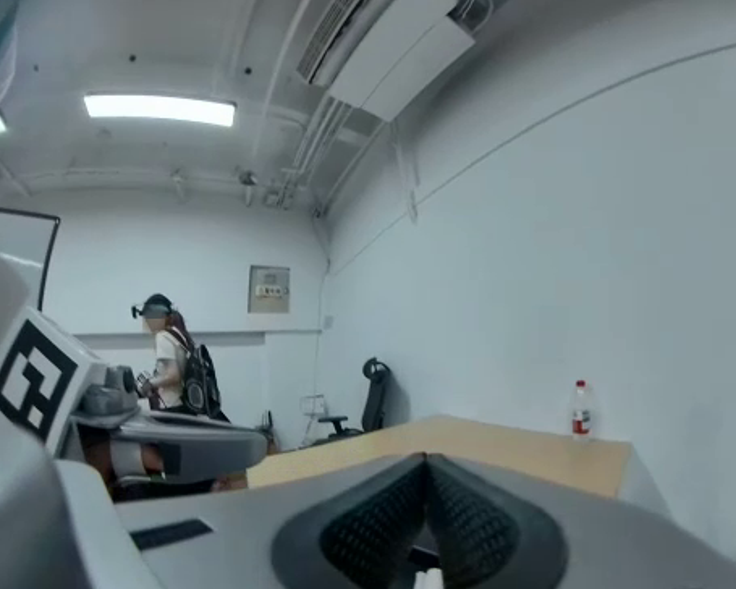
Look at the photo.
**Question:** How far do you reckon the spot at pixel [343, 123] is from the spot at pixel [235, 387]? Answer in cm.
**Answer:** Close to 275.8 cm.

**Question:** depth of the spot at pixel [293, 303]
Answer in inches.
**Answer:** 113.0 in or so.

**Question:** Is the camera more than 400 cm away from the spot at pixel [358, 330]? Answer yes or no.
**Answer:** no

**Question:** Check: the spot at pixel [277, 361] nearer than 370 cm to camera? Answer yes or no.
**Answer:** yes

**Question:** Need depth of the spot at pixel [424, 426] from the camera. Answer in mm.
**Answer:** Around 1054 mm.

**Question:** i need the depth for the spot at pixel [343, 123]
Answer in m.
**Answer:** Somewhere near 2.077 m.

